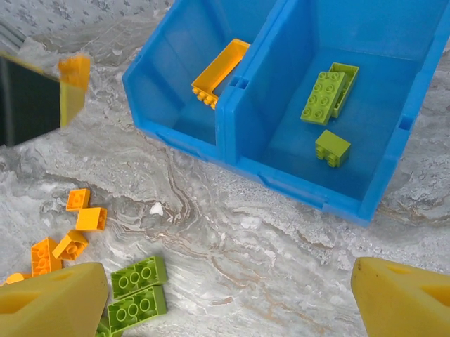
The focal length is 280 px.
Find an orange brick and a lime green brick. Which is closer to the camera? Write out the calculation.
Orange brick: pixel (44, 263), depth ~ 38.2 cm
Lime green brick: pixel (332, 147), depth ~ 29.3 cm
Compare the depths: 29.3 < 38.2
Closer to the camera: lime green brick
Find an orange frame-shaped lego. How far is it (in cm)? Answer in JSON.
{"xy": [228, 59], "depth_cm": 41.2}
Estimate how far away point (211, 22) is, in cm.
41.1
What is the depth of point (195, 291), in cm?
31.7
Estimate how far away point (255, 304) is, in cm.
29.1
